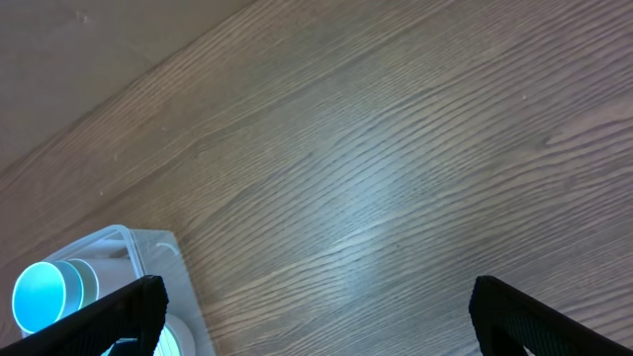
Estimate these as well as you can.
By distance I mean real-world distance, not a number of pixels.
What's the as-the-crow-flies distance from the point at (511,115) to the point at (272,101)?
about 30.3 cm

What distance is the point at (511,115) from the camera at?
about 37.1 cm

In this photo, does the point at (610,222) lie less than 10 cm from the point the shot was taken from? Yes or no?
no

